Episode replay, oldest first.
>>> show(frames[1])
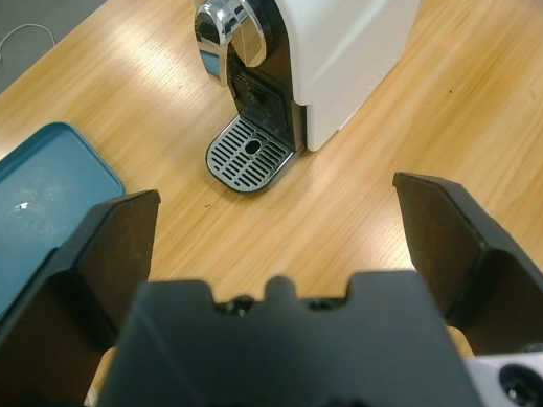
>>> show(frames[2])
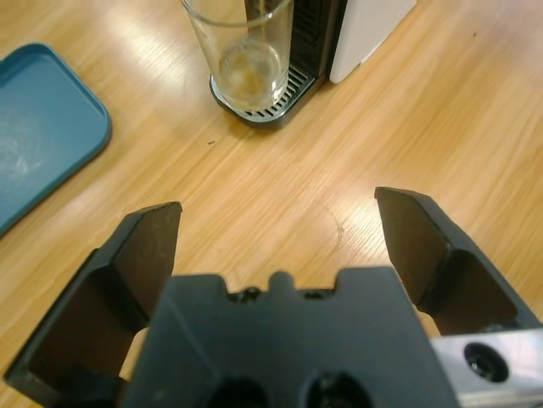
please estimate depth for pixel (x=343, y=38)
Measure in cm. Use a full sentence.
The distance from the camera to pixel (x=343, y=38) is 20.2cm.
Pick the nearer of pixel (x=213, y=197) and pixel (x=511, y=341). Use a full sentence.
Comparing pixel (x=213, y=197) with pixel (x=511, y=341), the nearer to the camera is pixel (x=511, y=341).
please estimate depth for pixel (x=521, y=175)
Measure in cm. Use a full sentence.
The distance from the camera to pixel (x=521, y=175) is 24.0cm.
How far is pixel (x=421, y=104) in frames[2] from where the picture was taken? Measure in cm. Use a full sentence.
The z-distance from the camera to pixel (x=421, y=104) in frames[2] is 25.7cm.
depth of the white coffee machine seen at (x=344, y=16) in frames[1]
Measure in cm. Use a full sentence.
The photo places the white coffee machine seen at (x=344, y=16) in frames[1] at a depth of 22.2cm.
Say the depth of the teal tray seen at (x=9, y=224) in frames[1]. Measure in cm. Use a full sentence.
The depth at the teal tray seen at (x=9, y=224) in frames[1] is 37.6cm.
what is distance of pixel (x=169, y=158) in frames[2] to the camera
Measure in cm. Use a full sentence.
Pixel (x=169, y=158) in frames[2] is at a depth of 24.6cm.
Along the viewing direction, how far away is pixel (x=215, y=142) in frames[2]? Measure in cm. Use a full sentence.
The z-distance from the camera to pixel (x=215, y=142) in frames[2] is 24.9cm.
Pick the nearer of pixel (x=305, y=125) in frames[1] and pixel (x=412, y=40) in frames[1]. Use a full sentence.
In the comparison between pixel (x=305, y=125) in frames[1] and pixel (x=412, y=40) in frames[1], the closer to the camera is pixel (x=305, y=125) in frames[1].
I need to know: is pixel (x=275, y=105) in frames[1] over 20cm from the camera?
Yes.
